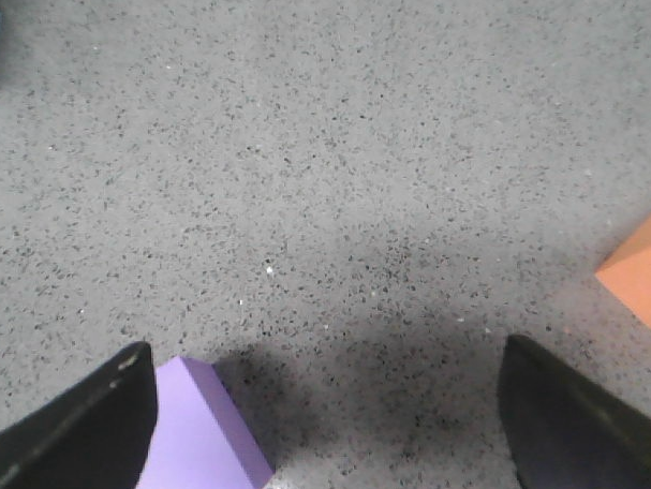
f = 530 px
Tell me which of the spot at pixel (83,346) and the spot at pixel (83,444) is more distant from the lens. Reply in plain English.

Farther: the spot at pixel (83,346)

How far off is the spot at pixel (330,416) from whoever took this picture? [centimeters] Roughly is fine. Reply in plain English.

Somewhere near 25 cm.

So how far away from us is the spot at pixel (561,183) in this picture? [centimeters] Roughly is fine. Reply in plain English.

The camera is 29 cm from the spot at pixel (561,183).

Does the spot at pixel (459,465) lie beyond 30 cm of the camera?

No.

